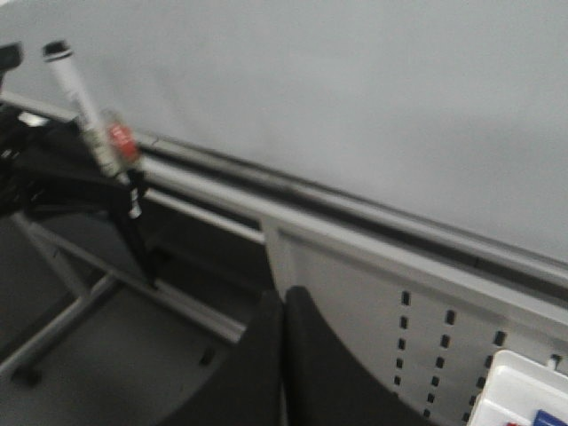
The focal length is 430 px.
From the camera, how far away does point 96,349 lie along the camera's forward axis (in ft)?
4.195

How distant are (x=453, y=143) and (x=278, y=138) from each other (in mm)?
135

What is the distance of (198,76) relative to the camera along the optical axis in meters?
0.348

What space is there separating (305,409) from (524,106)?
0.213m

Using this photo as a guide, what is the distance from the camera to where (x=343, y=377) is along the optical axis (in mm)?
73

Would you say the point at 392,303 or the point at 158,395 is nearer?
the point at 392,303

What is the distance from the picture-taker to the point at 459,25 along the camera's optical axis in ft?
0.707

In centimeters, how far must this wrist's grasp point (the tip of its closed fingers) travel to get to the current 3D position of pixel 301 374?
4.2

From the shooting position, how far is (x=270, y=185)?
38.2cm

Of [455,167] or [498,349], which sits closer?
[455,167]

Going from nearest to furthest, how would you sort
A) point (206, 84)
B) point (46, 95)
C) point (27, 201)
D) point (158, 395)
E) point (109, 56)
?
1. point (27, 201)
2. point (206, 84)
3. point (109, 56)
4. point (46, 95)
5. point (158, 395)

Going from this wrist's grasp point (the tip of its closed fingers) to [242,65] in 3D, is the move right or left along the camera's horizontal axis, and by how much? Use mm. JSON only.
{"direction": "left", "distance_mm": 33}

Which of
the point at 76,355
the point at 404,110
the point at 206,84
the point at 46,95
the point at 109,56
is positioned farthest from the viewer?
the point at 76,355

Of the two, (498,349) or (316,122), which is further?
(498,349)

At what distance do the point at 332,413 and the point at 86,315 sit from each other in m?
1.458

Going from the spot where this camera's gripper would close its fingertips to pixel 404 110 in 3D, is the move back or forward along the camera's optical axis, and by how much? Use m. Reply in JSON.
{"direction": "forward", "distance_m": 0.146}

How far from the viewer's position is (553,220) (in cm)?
25.6

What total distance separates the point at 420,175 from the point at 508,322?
0.150 meters

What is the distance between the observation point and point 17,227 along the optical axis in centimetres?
105.7

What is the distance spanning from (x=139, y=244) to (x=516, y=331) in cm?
57.7

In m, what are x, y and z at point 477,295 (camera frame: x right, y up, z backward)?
(0.143, -0.069, -0.328)

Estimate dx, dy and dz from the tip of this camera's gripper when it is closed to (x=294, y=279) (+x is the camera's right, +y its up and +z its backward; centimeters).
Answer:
(0.7, -5.2, -36.7)

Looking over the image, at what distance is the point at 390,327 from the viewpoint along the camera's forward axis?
0.438m

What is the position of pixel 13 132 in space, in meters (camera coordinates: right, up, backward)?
(-0.185, 0.048, -0.296)

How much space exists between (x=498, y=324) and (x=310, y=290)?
0.638ft

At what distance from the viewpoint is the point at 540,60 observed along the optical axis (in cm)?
20.6

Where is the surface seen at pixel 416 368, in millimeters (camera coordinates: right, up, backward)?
(136, -174, -461)
